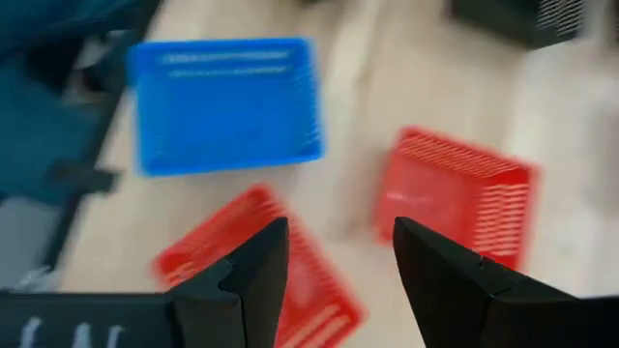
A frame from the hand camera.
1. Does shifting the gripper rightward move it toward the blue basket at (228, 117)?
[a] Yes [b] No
b
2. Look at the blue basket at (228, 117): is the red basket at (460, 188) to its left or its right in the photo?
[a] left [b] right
b
